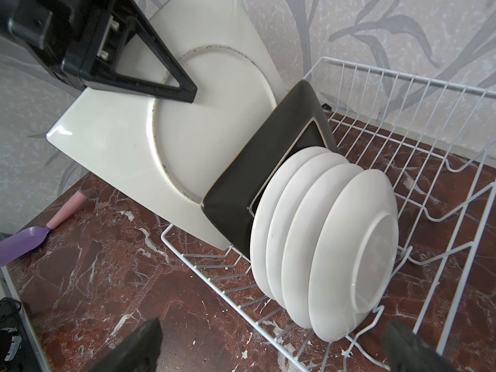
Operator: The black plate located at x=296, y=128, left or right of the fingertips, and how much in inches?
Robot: Right: 1.4in.
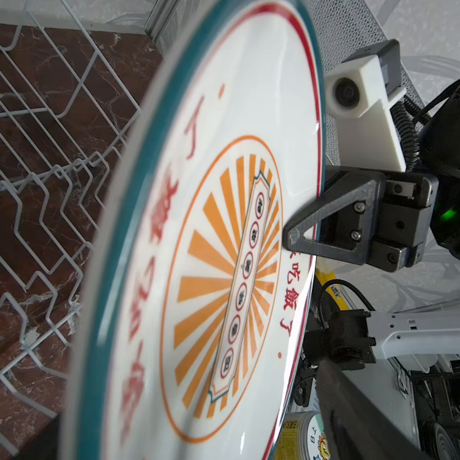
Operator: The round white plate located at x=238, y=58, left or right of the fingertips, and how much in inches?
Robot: Right: 0.2in.
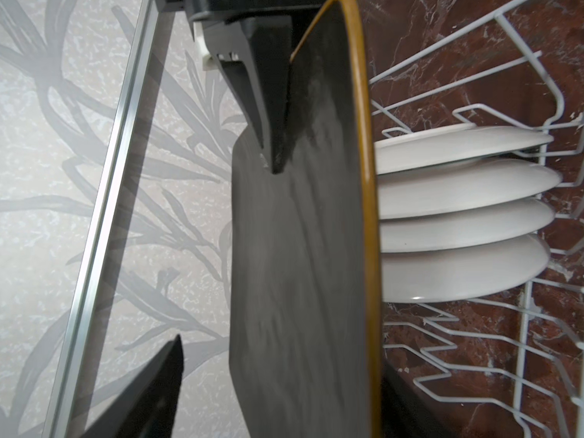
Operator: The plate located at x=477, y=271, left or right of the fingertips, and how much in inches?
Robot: Right: 5.1in.
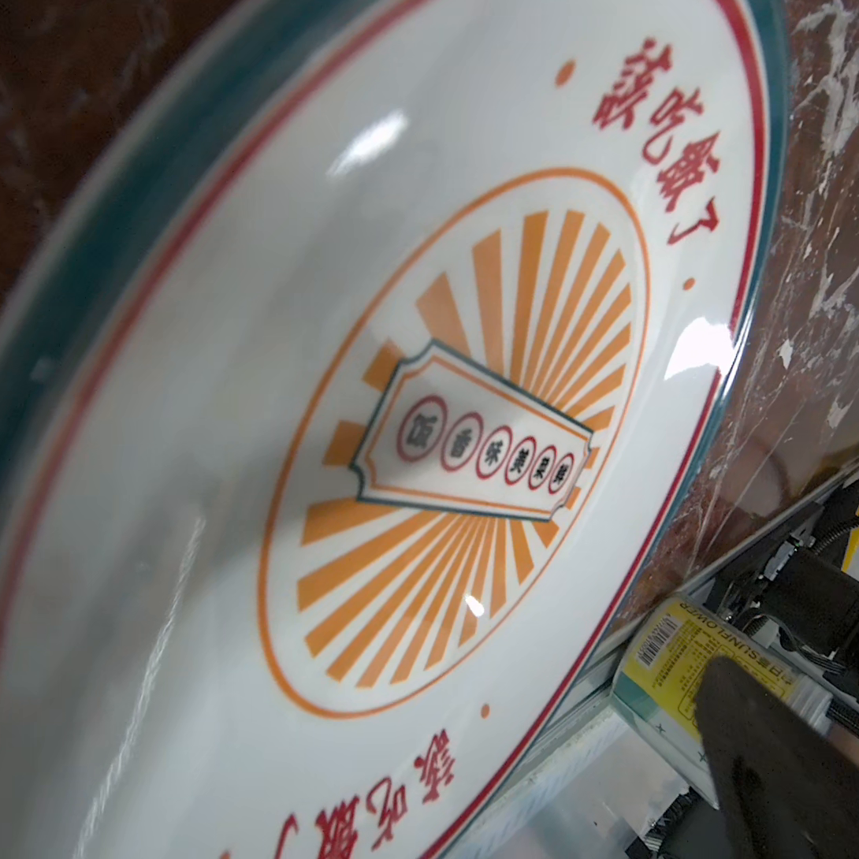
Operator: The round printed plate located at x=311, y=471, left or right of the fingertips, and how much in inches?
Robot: Left: 0.9in.
